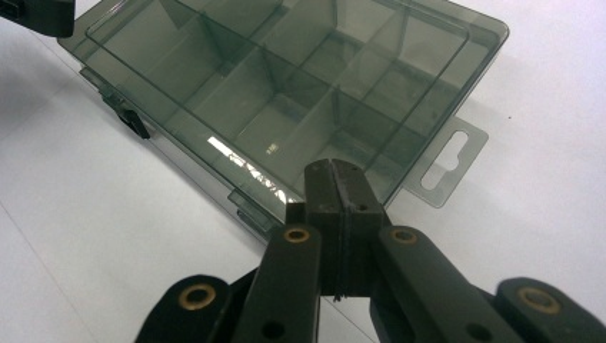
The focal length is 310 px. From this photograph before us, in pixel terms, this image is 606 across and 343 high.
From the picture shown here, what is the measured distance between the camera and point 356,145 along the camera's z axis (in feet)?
0.575

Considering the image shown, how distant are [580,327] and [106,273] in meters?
0.198

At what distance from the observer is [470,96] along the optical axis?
180mm

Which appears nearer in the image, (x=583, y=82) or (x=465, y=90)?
(x=465, y=90)

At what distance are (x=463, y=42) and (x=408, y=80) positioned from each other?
0.046 metres

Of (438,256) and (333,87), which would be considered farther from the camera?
(333,87)

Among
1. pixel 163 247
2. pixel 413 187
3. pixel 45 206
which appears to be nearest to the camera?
pixel 413 187

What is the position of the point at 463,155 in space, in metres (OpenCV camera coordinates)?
(0.068, -0.007, 0.130)

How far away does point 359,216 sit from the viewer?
7.5 cm

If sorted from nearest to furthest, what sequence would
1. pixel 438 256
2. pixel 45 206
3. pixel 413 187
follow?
1. pixel 438 256
2. pixel 413 187
3. pixel 45 206

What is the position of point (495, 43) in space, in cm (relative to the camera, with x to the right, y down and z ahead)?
(8.7, -5.8, 14.0)

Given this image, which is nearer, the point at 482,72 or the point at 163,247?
the point at 482,72

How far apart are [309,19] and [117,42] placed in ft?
0.401

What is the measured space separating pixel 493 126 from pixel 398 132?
0.076 m

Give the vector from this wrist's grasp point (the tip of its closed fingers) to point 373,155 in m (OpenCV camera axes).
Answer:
(0.029, -0.015, 0.051)

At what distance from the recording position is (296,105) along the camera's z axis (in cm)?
19.3

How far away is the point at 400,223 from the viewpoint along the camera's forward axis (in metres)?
0.158

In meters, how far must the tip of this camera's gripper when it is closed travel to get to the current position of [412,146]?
0.042

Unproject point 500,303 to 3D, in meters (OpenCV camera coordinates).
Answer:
(0.036, 0.024, 0.056)

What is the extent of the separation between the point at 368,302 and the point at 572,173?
0.400ft

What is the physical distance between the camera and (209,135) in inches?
5.65

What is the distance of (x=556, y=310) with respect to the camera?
5.2cm

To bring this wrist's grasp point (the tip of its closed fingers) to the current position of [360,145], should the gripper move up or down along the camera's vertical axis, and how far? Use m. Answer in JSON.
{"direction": "up", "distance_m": 0.021}

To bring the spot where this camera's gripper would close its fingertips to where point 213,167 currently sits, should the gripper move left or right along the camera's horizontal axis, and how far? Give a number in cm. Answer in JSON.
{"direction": "left", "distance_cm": 4.8}

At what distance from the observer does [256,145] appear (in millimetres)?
187

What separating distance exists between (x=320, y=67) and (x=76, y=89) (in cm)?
18.2

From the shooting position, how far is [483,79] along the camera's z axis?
7.22 inches
